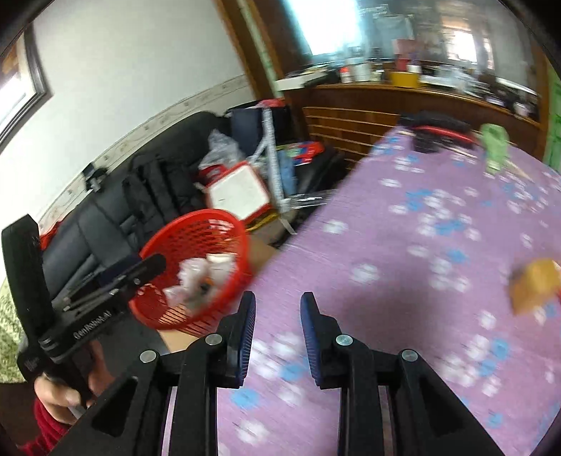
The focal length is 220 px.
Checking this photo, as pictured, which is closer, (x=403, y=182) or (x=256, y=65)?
(x=403, y=182)

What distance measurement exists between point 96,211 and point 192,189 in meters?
0.563

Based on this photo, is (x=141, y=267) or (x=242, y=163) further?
(x=242, y=163)

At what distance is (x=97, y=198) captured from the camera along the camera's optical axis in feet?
2.646

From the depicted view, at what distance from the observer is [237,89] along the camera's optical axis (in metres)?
1.330

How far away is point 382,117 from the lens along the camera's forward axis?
70.5cm

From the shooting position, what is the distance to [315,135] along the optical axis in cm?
108.7

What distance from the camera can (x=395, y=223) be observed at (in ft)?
0.875

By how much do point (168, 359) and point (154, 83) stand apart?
1.487 meters

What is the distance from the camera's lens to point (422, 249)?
225mm

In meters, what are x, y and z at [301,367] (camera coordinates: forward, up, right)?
(0.174, -0.129, 0.020)

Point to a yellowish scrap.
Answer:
[533,284]

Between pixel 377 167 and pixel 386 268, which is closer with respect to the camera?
pixel 386 268

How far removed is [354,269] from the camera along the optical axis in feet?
0.775

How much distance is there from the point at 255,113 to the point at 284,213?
1.791ft

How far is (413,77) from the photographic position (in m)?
0.510

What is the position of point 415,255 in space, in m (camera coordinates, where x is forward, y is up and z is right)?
(0.223, -0.031, 0.160)

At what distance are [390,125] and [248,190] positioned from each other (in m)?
0.611

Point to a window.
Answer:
(16, 91)
